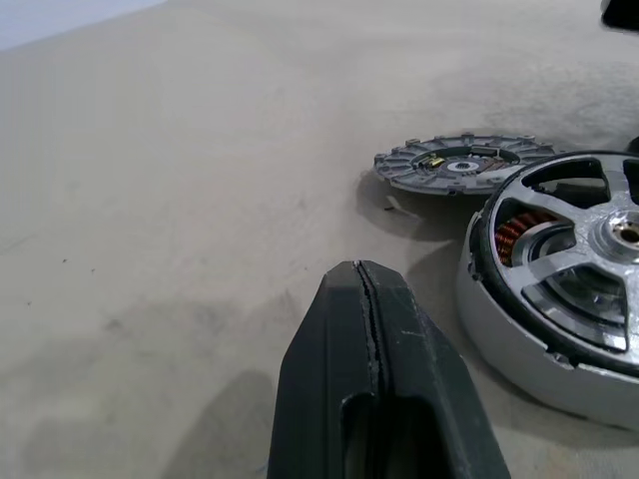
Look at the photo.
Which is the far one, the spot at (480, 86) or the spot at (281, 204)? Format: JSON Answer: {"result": "spot at (480, 86)"}
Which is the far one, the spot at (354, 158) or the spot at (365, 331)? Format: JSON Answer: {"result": "spot at (354, 158)"}
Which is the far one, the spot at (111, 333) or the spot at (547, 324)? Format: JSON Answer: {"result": "spot at (111, 333)"}
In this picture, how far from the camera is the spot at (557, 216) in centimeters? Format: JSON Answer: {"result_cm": 12.1}
